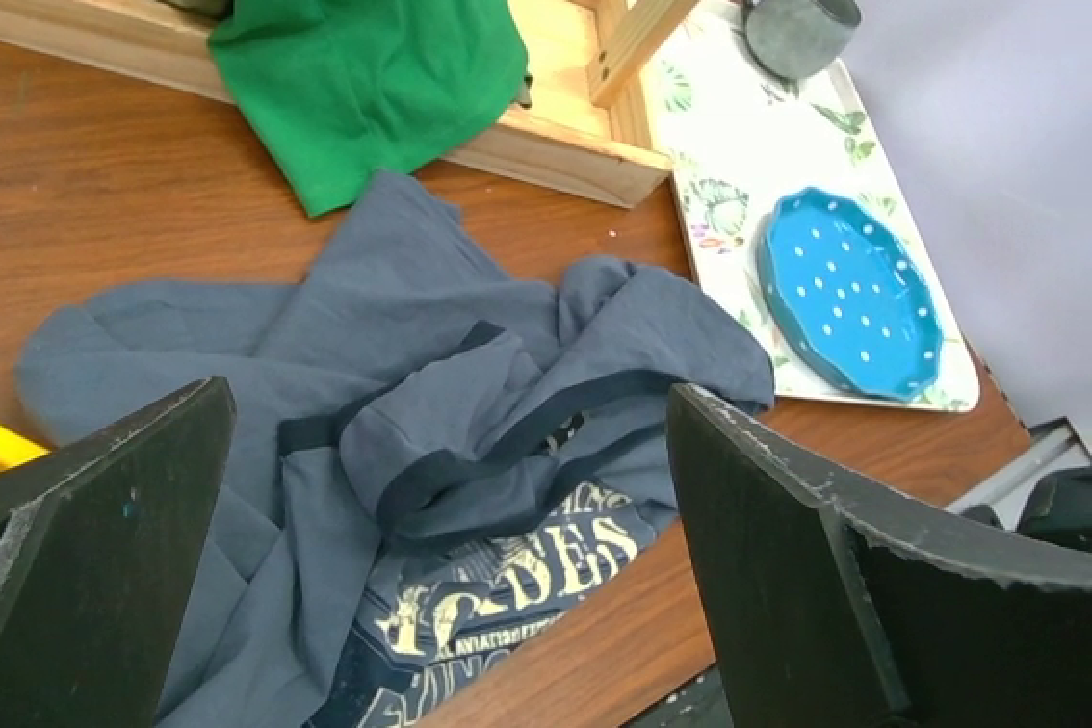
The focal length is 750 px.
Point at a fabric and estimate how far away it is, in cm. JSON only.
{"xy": [370, 49], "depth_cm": 46.1}
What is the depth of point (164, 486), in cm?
11.6
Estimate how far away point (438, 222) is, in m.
0.482
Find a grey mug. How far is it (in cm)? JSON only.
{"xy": [807, 18], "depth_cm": 72.3}
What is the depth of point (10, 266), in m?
0.375
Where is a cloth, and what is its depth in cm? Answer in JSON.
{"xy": [430, 399], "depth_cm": 34.0}
